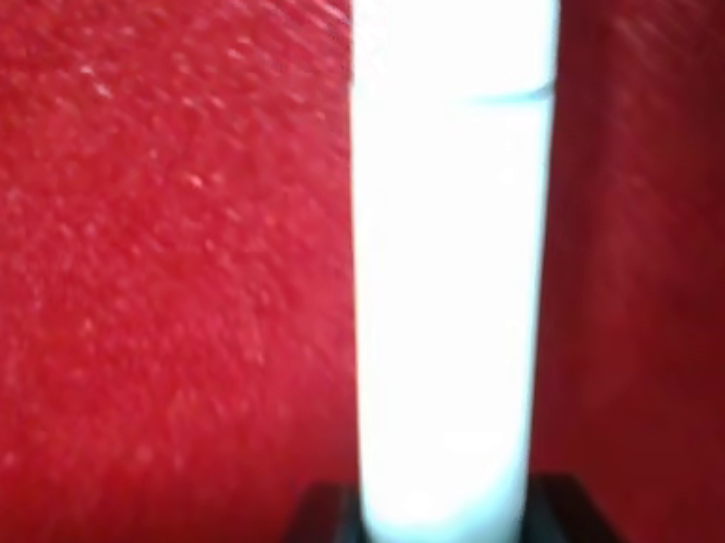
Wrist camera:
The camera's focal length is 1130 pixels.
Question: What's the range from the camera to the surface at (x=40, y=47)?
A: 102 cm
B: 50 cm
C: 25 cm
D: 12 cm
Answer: D

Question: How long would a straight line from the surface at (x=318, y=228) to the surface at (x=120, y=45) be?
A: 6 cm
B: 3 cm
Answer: B

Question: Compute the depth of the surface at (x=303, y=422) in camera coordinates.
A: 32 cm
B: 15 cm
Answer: B

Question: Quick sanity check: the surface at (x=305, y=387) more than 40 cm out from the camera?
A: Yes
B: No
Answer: B

